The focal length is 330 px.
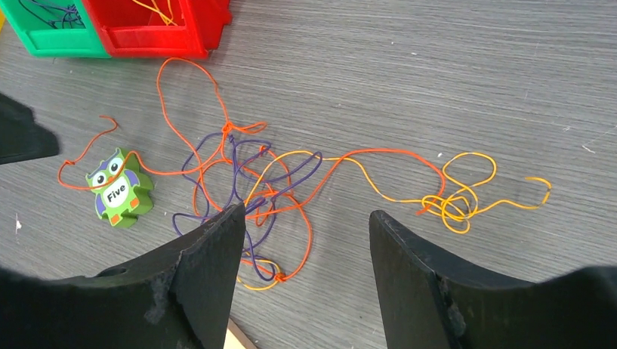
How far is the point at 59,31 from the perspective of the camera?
35.0 centimetres

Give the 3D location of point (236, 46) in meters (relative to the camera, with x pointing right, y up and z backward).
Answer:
(-0.074, 0.130, -0.333)

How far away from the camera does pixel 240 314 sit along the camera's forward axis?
0.266 m

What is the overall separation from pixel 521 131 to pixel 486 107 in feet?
0.098

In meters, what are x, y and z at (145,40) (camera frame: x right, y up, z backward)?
(-0.159, 0.130, -0.318)

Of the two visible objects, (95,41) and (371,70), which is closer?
(371,70)

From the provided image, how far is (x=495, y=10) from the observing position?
0.262m

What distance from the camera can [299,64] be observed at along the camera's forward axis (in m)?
0.305

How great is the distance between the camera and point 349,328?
0.239 meters

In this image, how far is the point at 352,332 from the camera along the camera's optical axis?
0.780ft

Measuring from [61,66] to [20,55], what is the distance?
87 mm

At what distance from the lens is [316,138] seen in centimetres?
28.3

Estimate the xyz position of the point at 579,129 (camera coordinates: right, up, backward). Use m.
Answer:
(0.190, 0.031, -0.225)

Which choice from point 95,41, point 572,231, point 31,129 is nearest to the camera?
point 31,129

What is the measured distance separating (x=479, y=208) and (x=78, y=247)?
1.232 feet

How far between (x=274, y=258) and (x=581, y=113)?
25.1cm

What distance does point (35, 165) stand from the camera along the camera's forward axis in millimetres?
380

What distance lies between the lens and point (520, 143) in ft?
0.767

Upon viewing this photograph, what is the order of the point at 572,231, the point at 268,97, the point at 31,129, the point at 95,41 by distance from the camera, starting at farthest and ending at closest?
the point at 95,41
the point at 268,97
the point at 572,231
the point at 31,129

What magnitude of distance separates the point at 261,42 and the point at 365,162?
163 mm

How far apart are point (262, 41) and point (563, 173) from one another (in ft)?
0.908

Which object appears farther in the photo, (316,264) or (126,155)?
(126,155)

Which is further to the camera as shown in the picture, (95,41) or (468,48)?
(95,41)
